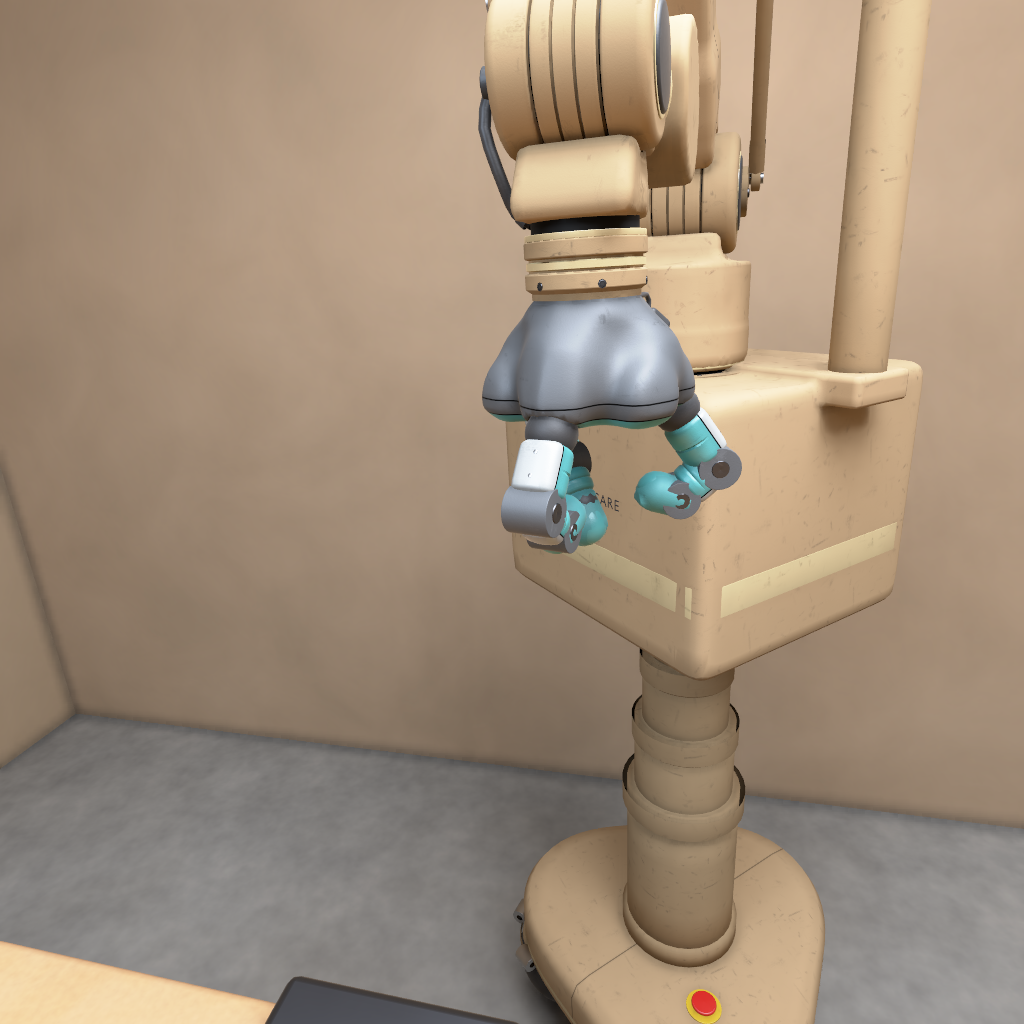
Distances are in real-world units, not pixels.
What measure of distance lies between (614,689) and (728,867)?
0.70m

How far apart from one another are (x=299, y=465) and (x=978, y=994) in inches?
67.26

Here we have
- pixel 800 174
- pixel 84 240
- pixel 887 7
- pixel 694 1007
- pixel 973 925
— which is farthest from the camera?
pixel 84 240

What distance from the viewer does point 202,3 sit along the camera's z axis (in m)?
1.38

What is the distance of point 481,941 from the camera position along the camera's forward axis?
135.6cm

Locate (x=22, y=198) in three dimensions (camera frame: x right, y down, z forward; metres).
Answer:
(-1.150, -0.736, 1.623)

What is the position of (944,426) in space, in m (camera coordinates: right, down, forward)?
(0.823, -0.163, 1.315)

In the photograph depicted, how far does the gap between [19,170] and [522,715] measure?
1765mm

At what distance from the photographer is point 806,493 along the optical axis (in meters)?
0.69

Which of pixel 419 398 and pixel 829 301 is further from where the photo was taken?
pixel 419 398

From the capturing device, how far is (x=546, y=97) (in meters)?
0.29

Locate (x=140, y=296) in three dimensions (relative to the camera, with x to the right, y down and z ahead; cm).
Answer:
(-87.9, -51.0, 163.4)

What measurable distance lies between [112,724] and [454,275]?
5.645 ft

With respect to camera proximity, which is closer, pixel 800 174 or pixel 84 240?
pixel 800 174

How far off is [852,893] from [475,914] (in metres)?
0.77

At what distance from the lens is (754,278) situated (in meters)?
1.31

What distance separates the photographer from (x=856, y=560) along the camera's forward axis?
0.76m

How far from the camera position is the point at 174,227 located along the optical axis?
1556 millimetres

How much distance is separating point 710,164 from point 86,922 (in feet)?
5.88

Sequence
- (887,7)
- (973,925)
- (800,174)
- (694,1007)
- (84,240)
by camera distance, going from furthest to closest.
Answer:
(84,240) > (973,925) > (800,174) > (694,1007) > (887,7)

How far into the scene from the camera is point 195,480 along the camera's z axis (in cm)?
177.1

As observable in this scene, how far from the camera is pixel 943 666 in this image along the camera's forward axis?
1.47m
